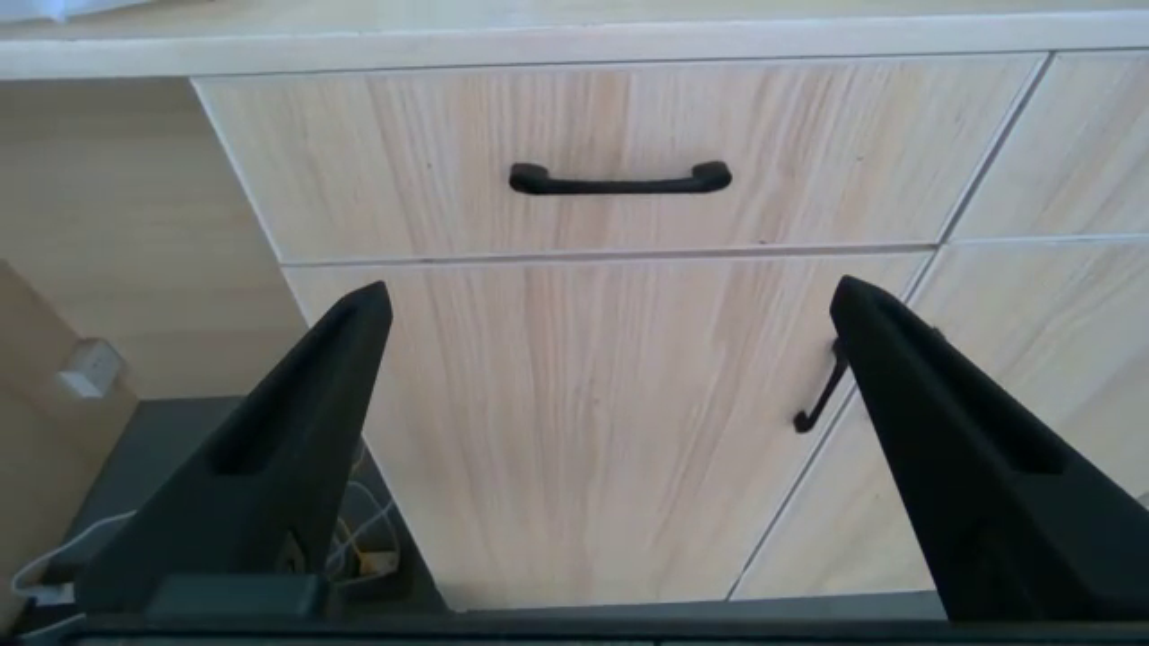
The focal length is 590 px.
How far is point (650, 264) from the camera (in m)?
0.407
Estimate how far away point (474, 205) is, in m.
0.355
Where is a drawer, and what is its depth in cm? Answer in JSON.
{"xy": [620, 216], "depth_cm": 37.0}
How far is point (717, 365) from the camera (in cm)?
51.0
